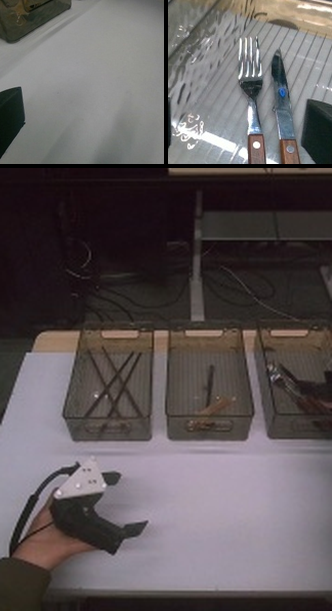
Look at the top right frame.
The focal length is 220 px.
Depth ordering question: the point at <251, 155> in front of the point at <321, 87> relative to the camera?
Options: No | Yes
Yes
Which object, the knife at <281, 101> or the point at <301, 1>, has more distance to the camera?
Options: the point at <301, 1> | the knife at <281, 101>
the point at <301, 1>
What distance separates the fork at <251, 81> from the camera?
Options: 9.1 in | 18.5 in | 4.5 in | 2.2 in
9.1 in
